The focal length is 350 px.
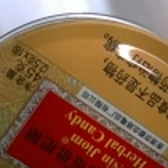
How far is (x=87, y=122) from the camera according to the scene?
0.074 meters

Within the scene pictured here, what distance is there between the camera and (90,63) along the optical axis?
0.072 m

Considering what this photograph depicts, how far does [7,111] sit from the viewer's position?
2.83 inches

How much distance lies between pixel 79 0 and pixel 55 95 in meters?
0.135

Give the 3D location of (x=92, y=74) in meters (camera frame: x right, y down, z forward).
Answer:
(0.001, -0.002, 0.072)

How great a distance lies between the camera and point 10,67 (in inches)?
2.76

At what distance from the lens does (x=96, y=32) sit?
71mm

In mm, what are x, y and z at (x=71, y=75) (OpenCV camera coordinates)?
(-3, -2, 72)

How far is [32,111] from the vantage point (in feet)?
0.237

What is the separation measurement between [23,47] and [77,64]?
0.45 inches

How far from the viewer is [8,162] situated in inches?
2.91

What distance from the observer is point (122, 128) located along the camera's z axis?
0.247ft
